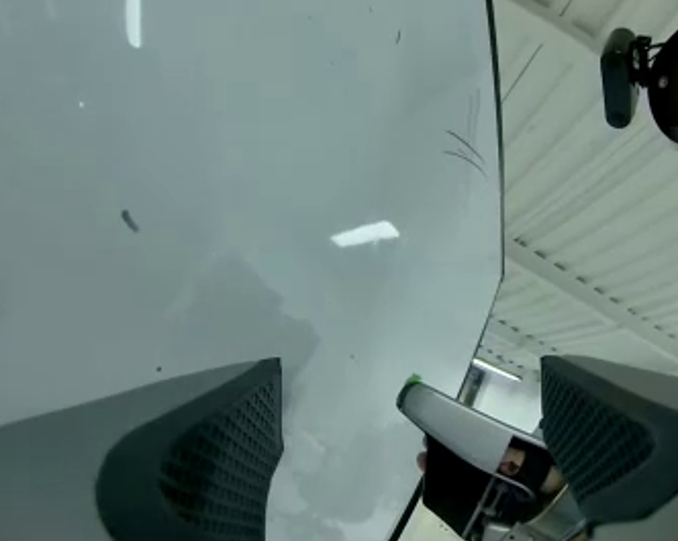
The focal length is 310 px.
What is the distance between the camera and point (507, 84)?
1.312 m

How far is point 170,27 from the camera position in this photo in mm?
92

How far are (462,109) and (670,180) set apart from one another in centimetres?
195.0

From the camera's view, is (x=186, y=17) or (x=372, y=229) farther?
(x=372, y=229)

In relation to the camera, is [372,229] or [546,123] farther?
[546,123]

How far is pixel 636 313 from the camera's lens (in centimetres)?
218.5

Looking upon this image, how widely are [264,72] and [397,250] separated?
189 millimetres

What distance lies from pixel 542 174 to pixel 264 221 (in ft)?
6.981

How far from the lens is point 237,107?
0.413 ft

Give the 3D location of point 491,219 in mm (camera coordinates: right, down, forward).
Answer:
(298, -96, 551)

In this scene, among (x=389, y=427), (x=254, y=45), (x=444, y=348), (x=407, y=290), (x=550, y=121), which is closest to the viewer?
(x=254, y=45)

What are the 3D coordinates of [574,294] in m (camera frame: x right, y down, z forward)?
(2.085, 0.306, 2.277)

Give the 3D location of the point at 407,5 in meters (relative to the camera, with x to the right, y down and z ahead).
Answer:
(0.042, -0.202, 0.178)

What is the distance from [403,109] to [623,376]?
0.753ft

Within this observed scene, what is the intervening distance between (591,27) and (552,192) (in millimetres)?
1163

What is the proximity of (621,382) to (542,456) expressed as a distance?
150 mm

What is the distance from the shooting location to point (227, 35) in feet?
0.356

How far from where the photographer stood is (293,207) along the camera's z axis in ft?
0.558

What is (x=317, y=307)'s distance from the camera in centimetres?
21.2

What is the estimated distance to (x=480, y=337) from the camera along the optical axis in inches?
30.94

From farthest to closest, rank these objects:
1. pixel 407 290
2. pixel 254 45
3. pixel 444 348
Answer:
pixel 444 348 > pixel 407 290 > pixel 254 45

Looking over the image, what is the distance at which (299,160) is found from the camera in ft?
0.533
